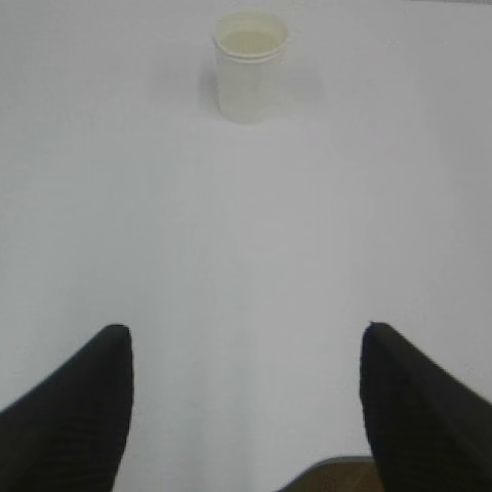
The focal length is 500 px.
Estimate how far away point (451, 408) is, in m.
0.08
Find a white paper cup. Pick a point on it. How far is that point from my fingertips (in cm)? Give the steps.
Where the fingertips would meet: pixel (247, 362), depth ≈ 12.0 cm
White paper cup: pixel (250, 38), depth ≈ 46.7 cm
Forward = object depth - fingertip depth = 46.7 - 12.0 = 34.7 cm
Right of the fingertips ≈ 1.0 cm
Down from the fingertips ≈ -20.8 cm
Straight-line distance = √(forward² + right² + down²) = √(34.7² + 1.0² + (-20.8)²) = 40.5 cm
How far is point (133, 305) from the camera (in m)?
0.38
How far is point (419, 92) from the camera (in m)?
0.55
